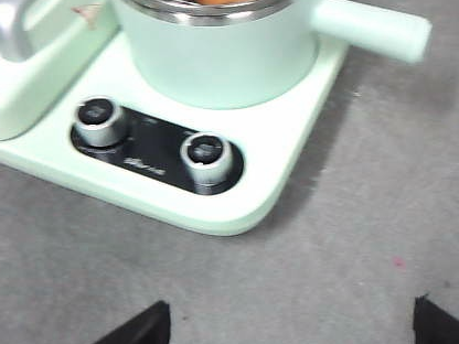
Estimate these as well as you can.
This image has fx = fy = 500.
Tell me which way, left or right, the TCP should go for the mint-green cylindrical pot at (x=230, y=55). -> Left
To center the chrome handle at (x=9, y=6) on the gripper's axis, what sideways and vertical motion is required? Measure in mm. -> Left: 190mm; up: 70mm
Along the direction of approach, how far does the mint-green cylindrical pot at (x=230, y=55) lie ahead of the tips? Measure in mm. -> 245mm
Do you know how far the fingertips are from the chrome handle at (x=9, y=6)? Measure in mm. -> 327mm
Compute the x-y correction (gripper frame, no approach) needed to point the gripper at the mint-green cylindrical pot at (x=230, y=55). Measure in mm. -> Left: 42mm; up: 39mm
